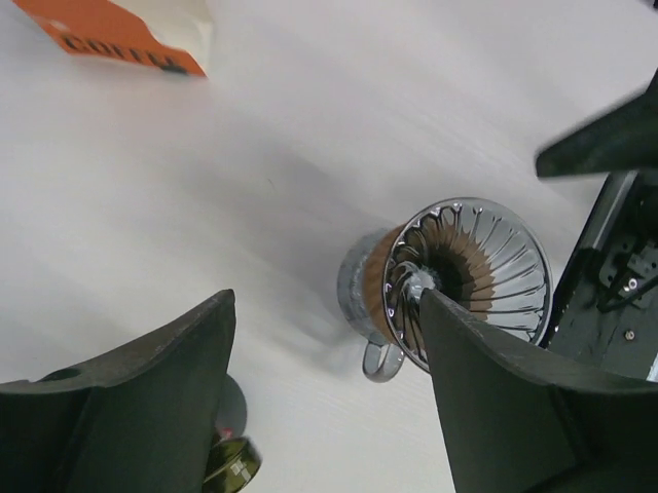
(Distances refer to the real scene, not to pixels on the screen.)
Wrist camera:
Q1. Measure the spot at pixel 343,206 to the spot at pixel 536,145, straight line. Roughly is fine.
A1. 23 centimetres

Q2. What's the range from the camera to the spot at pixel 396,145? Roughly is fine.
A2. 41 centimetres

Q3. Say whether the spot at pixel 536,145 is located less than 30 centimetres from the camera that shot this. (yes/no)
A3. no

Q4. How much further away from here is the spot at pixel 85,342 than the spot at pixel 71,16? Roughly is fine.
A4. 5 centimetres

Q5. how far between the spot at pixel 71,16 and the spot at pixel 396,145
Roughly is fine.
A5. 29 centimetres

